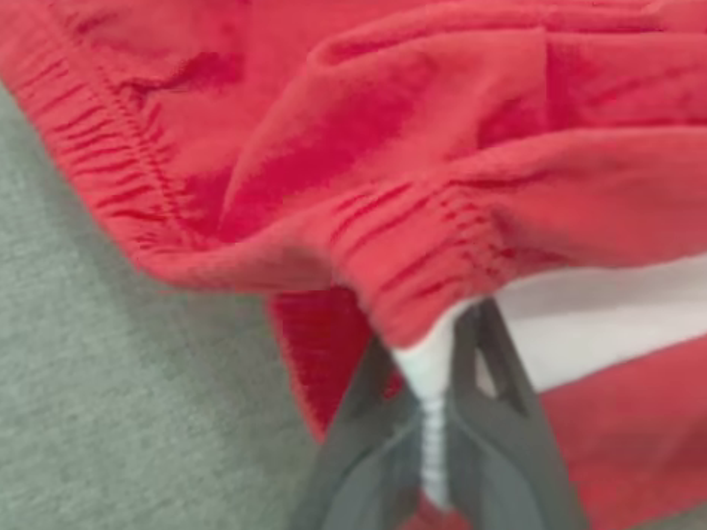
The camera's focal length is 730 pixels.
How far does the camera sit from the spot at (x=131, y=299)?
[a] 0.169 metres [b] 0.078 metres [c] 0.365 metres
a
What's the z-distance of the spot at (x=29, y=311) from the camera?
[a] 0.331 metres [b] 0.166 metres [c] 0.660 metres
b
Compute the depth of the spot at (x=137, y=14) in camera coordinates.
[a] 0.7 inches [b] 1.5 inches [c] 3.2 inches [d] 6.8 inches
d
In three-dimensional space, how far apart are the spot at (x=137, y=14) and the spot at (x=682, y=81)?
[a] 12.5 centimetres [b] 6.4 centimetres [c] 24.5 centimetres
a
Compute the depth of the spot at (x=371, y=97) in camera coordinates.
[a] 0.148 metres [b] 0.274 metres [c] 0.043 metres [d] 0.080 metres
a
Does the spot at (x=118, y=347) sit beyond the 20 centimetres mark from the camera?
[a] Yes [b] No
b
